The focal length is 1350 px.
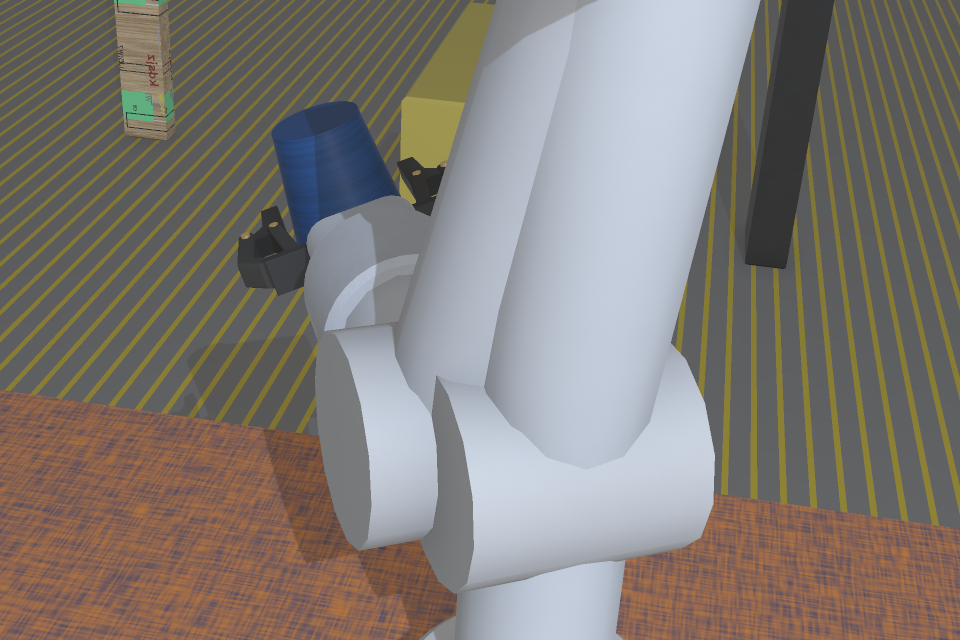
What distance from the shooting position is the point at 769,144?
228.9 cm

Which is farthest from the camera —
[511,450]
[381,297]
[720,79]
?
[381,297]

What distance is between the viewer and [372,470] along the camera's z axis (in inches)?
17.36

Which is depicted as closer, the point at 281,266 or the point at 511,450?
the point at 511,450

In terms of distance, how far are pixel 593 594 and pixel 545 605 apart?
18 mm

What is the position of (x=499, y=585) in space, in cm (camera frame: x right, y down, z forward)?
(0.7, 9.1, 46.1)

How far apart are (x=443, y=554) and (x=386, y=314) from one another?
0.339ft

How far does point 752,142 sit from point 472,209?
263.7 cm

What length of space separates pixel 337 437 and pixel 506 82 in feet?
0.556

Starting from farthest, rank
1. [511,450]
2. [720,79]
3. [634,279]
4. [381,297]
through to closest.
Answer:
1. [381,297]
2. [511,450]
3. [634,279]
4. [720,79]

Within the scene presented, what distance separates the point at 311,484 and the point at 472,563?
10.58 inches

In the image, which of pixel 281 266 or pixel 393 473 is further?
pixel 281 266

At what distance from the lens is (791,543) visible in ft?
2.164

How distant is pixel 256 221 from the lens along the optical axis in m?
2.457

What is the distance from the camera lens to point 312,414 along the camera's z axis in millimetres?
1910

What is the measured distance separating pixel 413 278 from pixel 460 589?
10.3 centimetres

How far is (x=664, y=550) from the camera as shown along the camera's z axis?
46.9cm

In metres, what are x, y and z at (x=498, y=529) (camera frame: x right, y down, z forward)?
(0.006, 0.066, 0.422)

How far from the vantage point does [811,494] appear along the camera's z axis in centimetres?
180.3

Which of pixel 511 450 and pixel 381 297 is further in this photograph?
pixel 381 297

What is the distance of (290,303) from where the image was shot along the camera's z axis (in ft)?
7.193

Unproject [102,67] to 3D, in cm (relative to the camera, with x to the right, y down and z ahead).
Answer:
(-88.2, -59.0, 314.5)

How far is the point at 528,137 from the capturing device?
36.6 cm
